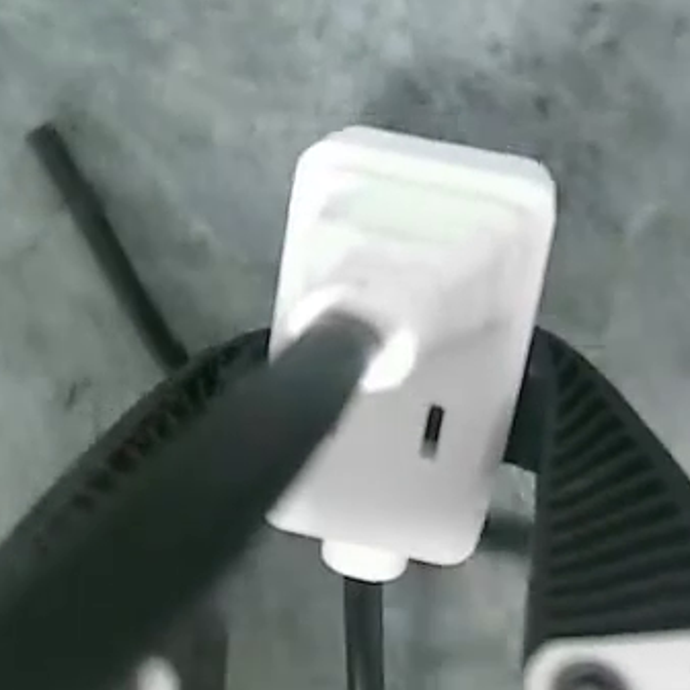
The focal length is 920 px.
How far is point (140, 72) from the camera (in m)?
0.131
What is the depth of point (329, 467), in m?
0.110
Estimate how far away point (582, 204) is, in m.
0.129
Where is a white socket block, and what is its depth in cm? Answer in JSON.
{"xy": [419, 233], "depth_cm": 10.4}
